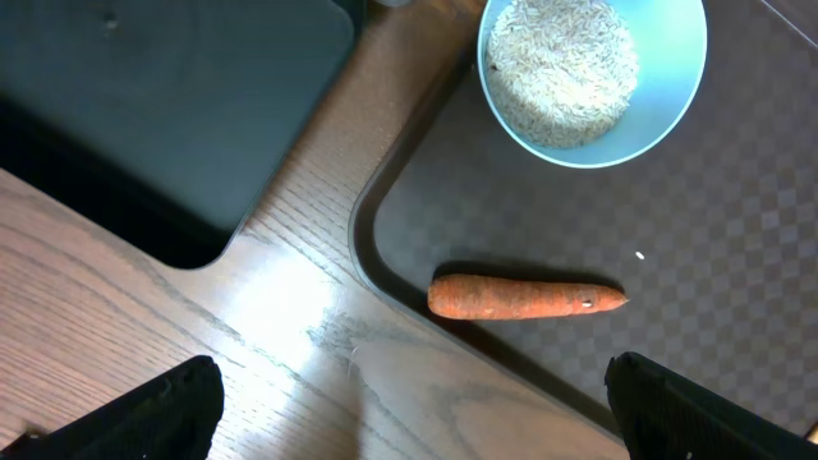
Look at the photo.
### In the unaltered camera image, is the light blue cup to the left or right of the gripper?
Right.

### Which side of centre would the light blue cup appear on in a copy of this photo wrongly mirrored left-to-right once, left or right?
Left.

